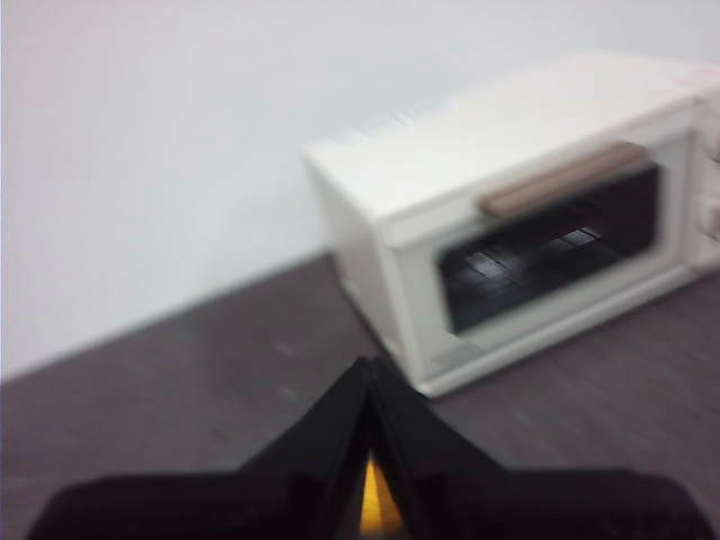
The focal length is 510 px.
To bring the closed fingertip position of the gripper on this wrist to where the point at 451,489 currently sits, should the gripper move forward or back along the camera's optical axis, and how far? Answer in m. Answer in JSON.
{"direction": "back", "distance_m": 0.069}

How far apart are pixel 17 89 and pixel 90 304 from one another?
0.280m

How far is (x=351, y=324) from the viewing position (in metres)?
0.616

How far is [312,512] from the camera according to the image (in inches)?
2.62

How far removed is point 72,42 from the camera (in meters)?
0.574

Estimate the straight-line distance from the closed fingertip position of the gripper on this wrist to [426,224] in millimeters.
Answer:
266

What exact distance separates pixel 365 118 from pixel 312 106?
0.262 feet

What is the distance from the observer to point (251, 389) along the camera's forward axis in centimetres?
55.9

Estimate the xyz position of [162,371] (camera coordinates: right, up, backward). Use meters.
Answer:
(-0.251, -0.123, -0.626)

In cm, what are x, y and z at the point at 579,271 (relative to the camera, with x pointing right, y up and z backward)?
(19.1, -0.1, -46.2)

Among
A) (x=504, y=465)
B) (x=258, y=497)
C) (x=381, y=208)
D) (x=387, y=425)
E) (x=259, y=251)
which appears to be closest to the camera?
(x=258, y=497)

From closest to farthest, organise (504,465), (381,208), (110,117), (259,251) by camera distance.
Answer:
(381,208) < (504,465) < (110,117) < (259,251)

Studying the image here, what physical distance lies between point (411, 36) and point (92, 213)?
482 mm

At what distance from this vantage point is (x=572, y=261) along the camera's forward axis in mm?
453

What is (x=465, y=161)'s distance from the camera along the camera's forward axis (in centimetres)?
40.9

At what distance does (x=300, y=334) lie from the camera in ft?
2.049

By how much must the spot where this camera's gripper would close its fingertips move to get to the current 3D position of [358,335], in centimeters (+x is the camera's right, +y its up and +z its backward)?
(-1.3, -4.6, -47.2)

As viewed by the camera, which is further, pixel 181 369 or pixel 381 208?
pixel 181 369

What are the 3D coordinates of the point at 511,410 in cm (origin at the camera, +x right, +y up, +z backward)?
(12.7, -12.4, -45.4)

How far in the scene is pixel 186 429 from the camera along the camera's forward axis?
53.0 centimetres

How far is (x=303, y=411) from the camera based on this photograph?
1.682ft

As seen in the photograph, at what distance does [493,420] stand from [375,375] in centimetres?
36.6

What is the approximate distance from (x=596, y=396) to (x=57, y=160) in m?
0.643

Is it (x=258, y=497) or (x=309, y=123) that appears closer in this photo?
(x=258, y=497)

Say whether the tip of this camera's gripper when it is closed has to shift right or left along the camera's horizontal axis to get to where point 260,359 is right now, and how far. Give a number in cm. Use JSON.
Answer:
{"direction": "left", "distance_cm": 12.8}

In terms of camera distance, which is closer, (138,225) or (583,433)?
(583,433)

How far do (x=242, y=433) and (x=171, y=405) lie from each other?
0.112 m
